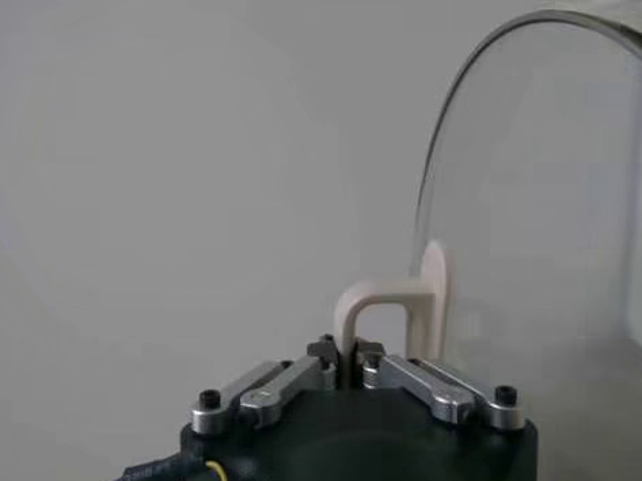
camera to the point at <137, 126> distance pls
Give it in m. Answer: Approx. 0.595 m
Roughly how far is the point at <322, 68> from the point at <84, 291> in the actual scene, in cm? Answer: Approx. 48.9 cm
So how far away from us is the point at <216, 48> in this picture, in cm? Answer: Approx. 55.2 cm
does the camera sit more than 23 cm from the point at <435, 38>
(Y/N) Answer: Y
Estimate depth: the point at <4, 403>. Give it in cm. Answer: Approx. 78.1 cm
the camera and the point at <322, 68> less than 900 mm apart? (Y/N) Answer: Y
